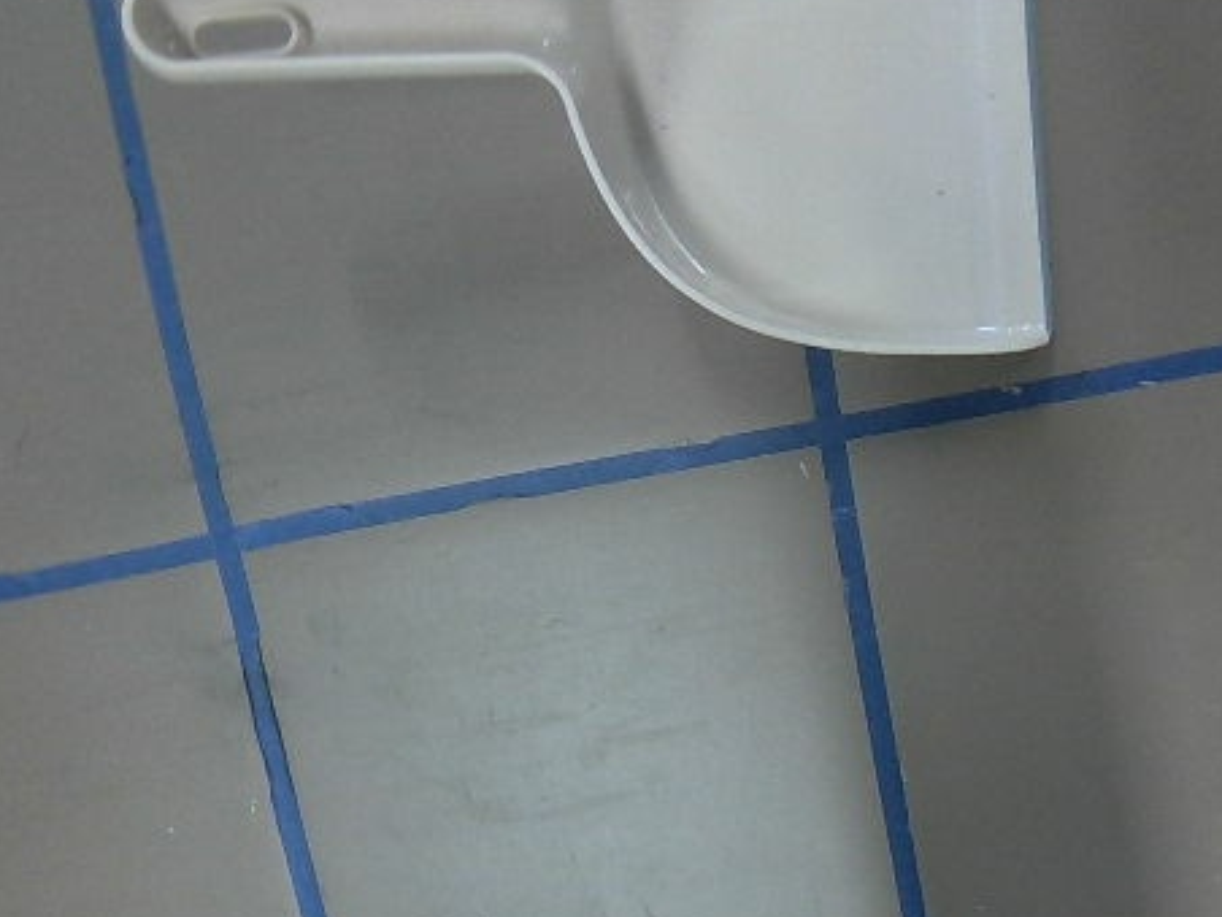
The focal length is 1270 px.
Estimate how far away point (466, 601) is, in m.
0.49
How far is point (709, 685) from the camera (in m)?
0.49
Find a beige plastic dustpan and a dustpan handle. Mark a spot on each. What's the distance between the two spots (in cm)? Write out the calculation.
Beige plastic dustpan: pixel (815, 150), depth ≈ 45.8 cm
Dustpan handle: pixel (220, 33), depth ≈ 38.4 cm
Offset across the image ≈ 18.3 cm
Depth offset = 45.8 - 38.4 = 7.4 cm
Total distance = sqrt(offset across the image^2 + depth offset^2) = sqrt(18.3^2 + 7.4^2) = 19.7 cm
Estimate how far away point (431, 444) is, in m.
0.48
